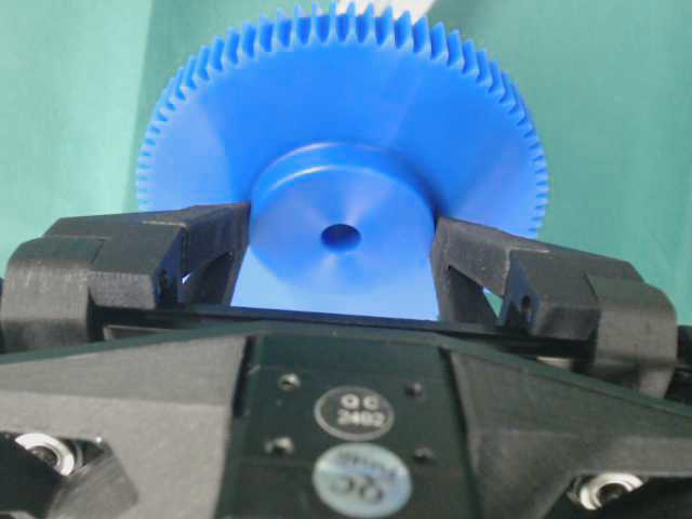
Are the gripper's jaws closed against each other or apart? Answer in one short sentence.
The jaws are apart.
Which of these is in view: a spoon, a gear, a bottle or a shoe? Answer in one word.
Gear
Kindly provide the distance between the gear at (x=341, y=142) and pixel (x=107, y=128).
around 5.6 in
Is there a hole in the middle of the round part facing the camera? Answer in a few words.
Yes, there is.
